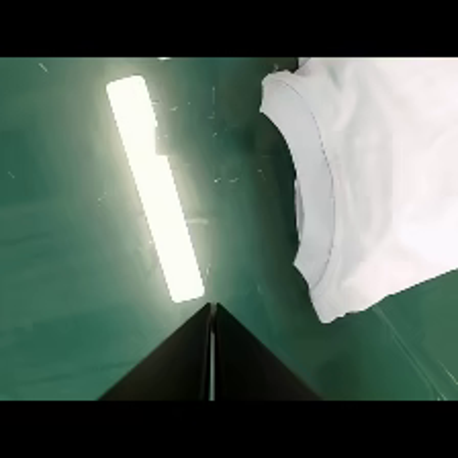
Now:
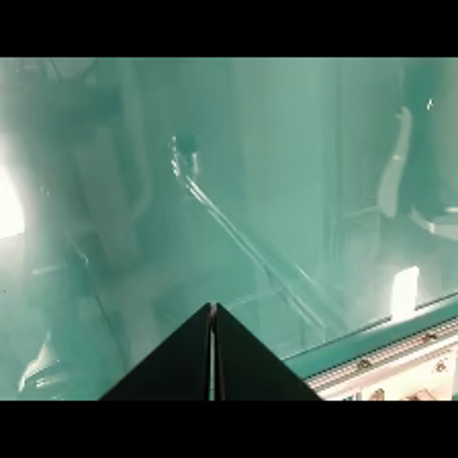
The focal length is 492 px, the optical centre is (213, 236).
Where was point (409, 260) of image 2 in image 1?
out of view
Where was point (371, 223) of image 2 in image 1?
out of view
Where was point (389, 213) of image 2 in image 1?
out of view
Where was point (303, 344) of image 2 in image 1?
out of view
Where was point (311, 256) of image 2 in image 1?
out of view
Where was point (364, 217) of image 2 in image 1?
out of view
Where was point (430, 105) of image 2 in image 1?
out of view
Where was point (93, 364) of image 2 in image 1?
out of view
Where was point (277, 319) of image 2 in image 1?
out of view
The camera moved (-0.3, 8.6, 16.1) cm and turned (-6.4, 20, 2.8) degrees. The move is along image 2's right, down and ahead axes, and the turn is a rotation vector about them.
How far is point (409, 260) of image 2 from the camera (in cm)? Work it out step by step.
Same point in image 1: out of view, so can't triangulate
Estimated depth ~ 40.5 cm
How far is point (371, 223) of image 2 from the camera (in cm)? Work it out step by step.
Same point in image 1: out of view, so can't triangulate
Estimated depth ~ 37.3 cm
